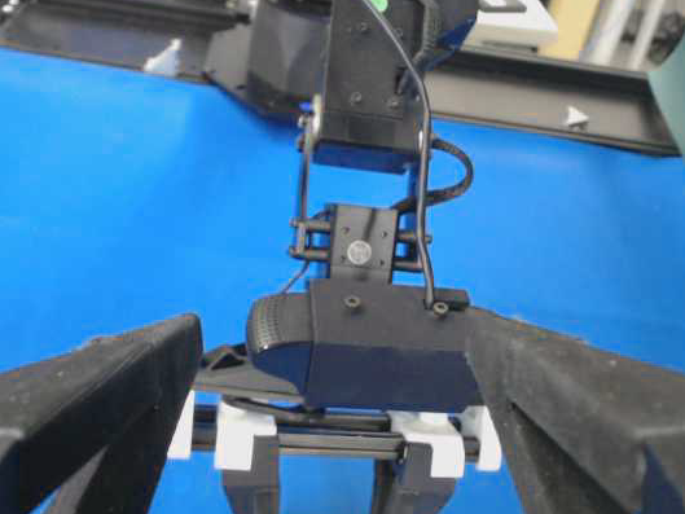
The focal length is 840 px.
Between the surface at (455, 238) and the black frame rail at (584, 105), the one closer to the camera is the surface at (455, 238).
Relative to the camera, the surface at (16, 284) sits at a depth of 53.5 centimetres.
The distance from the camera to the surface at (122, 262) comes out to 56.8 centimetres.
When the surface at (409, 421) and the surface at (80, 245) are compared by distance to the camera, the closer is the surface at (409, 421).
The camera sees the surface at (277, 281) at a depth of 57.8 centimetres.
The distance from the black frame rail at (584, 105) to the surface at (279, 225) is 38.7 centimetres.
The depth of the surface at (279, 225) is 62.6 centimetres.
